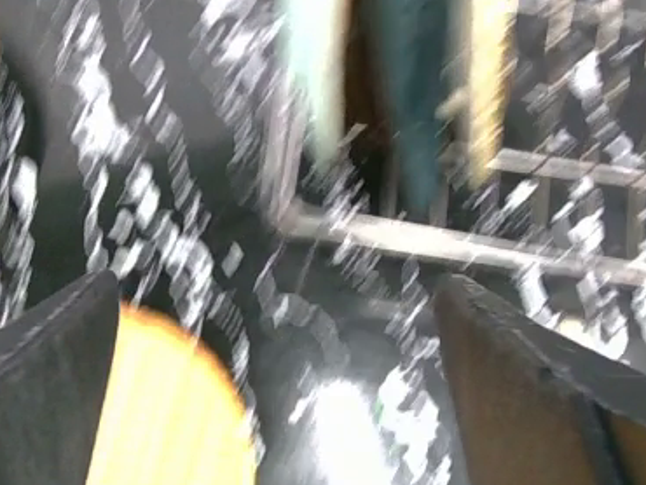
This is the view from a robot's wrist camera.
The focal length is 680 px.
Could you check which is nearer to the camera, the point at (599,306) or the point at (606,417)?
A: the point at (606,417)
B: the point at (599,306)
A: the point at (606,417)
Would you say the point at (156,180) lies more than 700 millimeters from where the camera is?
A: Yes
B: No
B: No
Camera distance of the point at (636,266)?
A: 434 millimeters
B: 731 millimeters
A: 434 millimeters
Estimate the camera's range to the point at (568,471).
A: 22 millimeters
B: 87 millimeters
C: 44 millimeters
B: 87 millimeters
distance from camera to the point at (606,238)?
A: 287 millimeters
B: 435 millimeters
B: 435 millimeters
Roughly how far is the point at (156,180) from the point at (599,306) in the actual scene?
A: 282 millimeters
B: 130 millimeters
A: 282 millimeters
